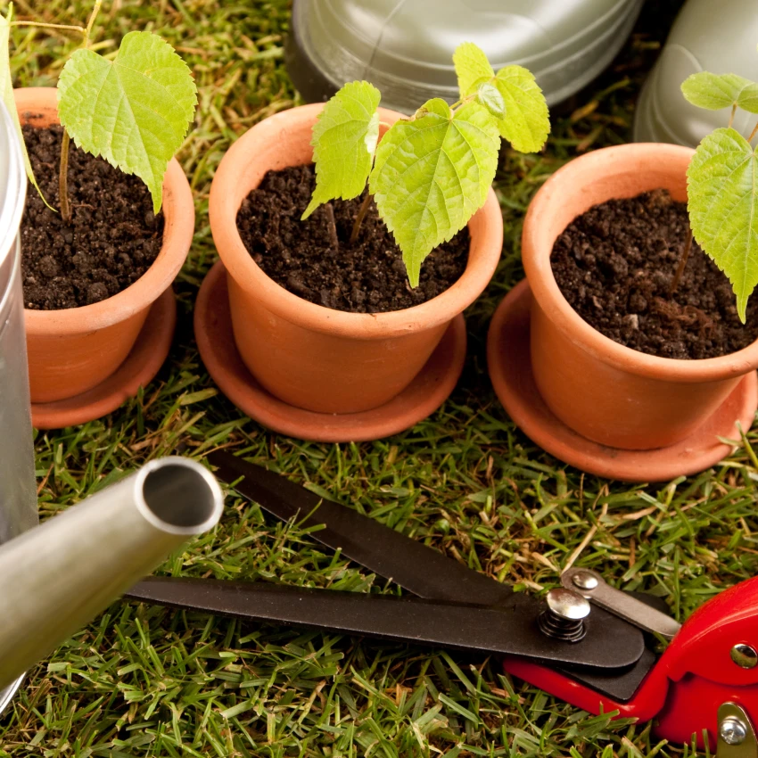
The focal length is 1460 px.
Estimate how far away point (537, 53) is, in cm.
54.7
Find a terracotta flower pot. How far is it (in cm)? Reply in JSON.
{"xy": [113, 317], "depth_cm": 44.3}
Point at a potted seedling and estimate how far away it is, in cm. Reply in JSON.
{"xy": [361, 250], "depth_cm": 47.8}
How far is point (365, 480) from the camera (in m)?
0.493
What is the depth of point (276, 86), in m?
0.583
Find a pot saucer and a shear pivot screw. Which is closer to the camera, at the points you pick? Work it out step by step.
Pot saucer: at (307, 419), depth ≈ 49.7 cm
Shear pivot screw: at (564, 615), depth ≈ 43.0 cm
Comparison: 43.0 < 49.7
Answer: shear pivot screw
